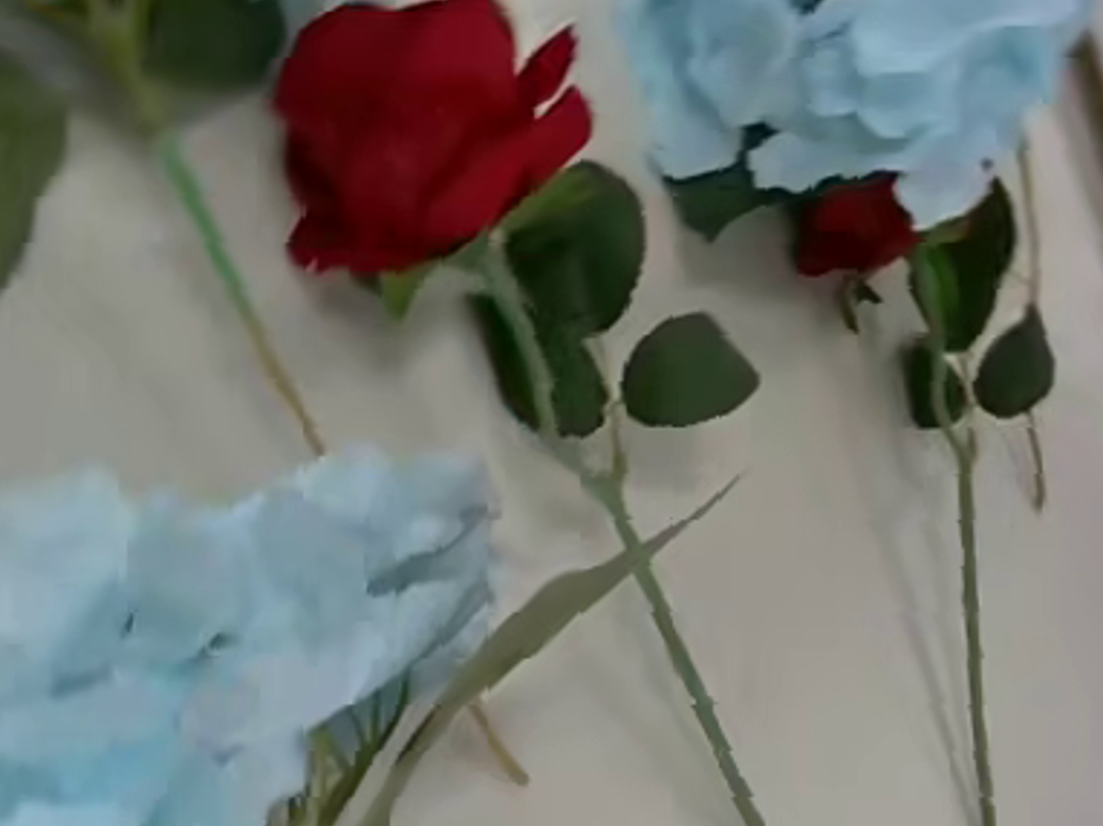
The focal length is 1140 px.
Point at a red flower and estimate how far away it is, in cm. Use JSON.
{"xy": [385, 137], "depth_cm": 27.3}
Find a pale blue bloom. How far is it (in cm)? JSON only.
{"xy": [108, 709], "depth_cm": 17.8}
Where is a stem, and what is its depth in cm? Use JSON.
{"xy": [498, 272], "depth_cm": 33.0}
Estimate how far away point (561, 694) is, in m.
0.342
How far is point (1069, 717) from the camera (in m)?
0.520
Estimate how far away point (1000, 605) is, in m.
0.498
